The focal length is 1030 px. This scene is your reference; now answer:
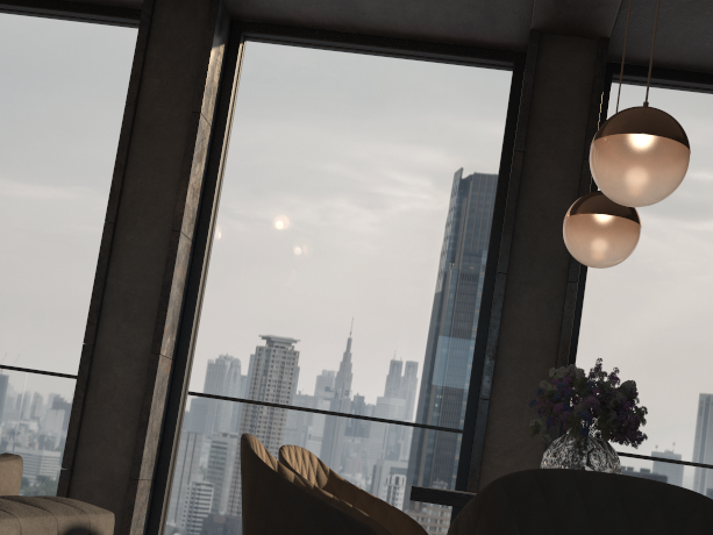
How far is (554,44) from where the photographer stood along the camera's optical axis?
200 inches

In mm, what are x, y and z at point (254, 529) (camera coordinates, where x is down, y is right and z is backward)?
(581, -228, -2245)

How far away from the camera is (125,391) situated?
493 cm

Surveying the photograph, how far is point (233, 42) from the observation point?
5.49 metres

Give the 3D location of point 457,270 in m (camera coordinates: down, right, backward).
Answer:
(0.02, 0.51, -5.16)

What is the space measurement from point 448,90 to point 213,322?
5.53 feet

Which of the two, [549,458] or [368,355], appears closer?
[549,458]

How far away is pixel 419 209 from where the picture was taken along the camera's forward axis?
5.24m

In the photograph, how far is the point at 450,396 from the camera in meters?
5.02

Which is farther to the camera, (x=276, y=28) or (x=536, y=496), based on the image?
(x=276, y=28)

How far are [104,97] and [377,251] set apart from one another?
5.46ft

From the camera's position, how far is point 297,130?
540 centimetres

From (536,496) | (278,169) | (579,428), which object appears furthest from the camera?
(278,169)

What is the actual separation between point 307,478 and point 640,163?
1.42 metres

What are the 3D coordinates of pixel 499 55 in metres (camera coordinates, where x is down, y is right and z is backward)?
(-1.07, 0.73, -5.33)

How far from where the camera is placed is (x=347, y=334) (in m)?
5.14

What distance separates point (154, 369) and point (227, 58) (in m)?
1.68

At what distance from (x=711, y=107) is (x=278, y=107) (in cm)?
219

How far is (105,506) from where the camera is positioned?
482cm

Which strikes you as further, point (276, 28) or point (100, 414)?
point (276, 28)

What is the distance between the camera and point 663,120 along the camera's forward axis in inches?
95.4

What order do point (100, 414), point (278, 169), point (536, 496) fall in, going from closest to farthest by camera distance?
point (536, 496) < point (100, 414) < point (278, 169)

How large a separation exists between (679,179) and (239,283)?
10.3ft
